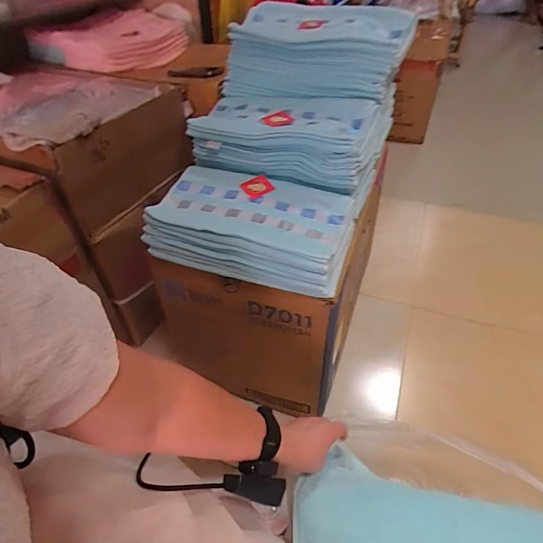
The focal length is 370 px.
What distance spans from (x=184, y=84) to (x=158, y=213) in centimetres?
48.6

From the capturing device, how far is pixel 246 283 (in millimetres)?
621

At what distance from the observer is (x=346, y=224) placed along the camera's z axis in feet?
2.002

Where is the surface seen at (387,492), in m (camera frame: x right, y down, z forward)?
(0.151, 0.288, 0.483)

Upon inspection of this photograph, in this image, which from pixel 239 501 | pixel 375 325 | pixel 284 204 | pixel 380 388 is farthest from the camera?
pixel 375 325

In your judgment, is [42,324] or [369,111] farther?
[369,111]

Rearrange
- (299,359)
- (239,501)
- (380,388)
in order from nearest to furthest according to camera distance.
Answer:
(239,501) < (299,359) < (380,388)

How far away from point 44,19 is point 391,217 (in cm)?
131.6

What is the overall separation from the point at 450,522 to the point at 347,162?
0.527m

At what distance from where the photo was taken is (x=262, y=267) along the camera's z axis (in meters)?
0.590

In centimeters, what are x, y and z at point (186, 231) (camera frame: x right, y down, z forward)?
(-14.3, -6.7, 62.3)

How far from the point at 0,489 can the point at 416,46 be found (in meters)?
1.929

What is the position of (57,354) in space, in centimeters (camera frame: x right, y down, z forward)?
(-13.0, 5.0, 22.4)

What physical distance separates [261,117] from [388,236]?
2.641ft

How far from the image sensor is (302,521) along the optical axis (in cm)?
47.5

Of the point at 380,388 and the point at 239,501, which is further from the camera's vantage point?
the point at 380,388

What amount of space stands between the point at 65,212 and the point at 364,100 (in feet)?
2.023

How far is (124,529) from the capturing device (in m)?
0.337

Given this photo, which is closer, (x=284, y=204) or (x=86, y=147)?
(x=284, y=204)

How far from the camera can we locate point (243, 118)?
0.741m

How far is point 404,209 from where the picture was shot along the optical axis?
1.535 m

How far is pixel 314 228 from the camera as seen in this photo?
0.608 m

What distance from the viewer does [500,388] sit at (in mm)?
904
